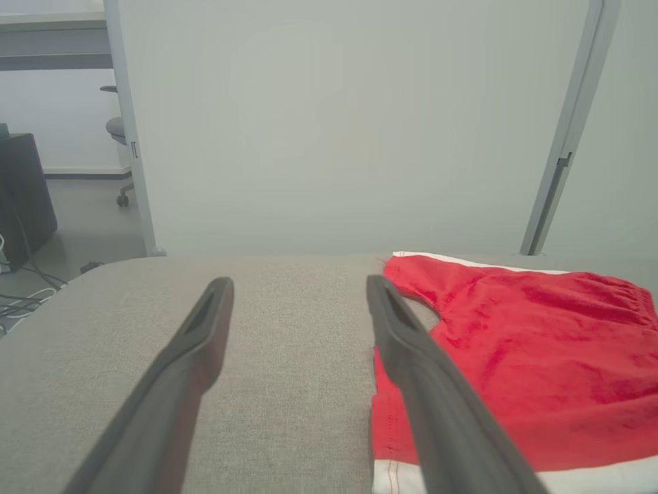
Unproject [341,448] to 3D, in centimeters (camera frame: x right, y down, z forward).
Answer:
(1.0, 15.1, 24.3)

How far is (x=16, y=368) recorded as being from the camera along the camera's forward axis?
0.29m

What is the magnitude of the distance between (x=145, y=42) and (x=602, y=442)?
930 mm

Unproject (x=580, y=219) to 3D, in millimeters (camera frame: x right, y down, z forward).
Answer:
(680, -72, 936)

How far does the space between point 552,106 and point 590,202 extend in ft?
0.95

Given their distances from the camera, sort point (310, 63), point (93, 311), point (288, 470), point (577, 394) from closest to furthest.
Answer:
1. point (288, 470)
2. point (577, 394)
3. point (93, 311)
4. point (310, 63)

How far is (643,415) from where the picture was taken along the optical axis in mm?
263

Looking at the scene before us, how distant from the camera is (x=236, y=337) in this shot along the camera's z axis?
34.2 centimetres

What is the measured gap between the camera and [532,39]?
0.76m

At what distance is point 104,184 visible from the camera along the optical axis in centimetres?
266.8

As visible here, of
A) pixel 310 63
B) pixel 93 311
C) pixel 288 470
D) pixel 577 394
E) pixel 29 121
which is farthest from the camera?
pixel 29 121

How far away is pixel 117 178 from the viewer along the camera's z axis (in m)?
2.76

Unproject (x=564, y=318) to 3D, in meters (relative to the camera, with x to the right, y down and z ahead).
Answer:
(0.259, 0.079, 0.377)

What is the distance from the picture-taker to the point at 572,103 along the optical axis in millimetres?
821

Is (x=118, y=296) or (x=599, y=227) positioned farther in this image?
(x=599, y=227)

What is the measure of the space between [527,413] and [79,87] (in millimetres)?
3340

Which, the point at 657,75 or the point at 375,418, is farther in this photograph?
the point at 657,75

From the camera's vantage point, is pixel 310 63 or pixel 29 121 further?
pixel 29 121

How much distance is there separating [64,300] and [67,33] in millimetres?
752

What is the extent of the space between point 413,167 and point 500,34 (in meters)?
0.32

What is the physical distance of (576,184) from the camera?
89.6 cm

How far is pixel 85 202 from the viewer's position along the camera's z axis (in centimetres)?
223.3

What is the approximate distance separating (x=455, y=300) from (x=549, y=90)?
68.2 cm
